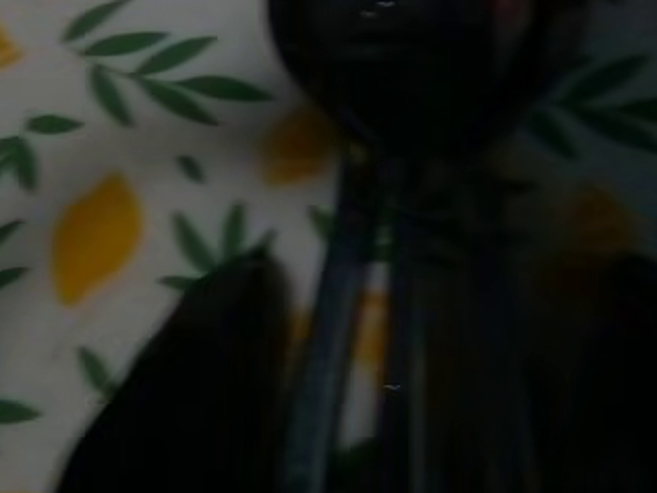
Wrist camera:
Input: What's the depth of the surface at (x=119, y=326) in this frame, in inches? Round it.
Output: 5
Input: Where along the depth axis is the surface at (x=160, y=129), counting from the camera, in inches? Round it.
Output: 5
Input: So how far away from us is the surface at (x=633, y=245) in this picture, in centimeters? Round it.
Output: 12
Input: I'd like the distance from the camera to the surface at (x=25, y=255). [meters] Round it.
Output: 0.13
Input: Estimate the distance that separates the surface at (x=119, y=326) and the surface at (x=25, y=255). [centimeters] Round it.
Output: 2
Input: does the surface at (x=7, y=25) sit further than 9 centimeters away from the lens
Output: Yes
